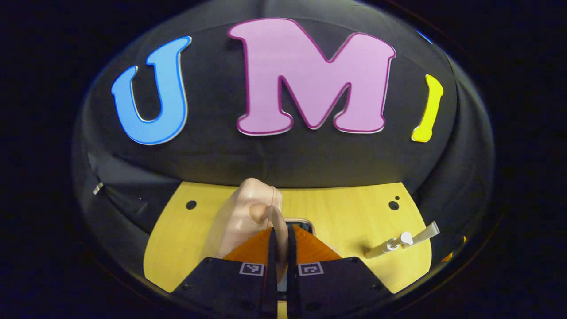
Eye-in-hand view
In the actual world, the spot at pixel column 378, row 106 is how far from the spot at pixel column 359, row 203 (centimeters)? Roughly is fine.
42 centimeters
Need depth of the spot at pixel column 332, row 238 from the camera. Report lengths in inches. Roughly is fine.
16 inches
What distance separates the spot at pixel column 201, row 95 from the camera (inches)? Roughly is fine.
9 inches
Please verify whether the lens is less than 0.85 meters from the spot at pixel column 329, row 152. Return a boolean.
true
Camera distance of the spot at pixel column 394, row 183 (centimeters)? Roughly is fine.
56 centimeters
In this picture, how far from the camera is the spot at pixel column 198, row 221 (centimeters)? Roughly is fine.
43 centimeters
